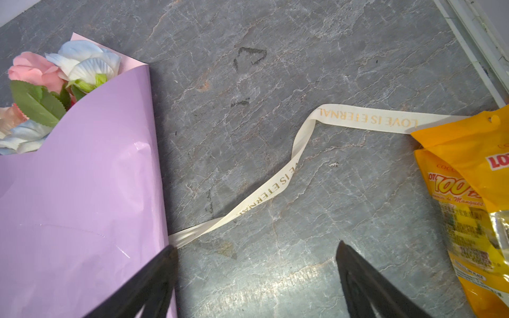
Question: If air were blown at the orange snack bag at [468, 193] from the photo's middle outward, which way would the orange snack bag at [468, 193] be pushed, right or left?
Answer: right

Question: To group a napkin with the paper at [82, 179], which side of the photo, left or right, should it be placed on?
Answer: left

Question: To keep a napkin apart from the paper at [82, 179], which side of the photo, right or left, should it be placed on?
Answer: right

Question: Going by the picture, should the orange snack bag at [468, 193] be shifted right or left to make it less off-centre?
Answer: left

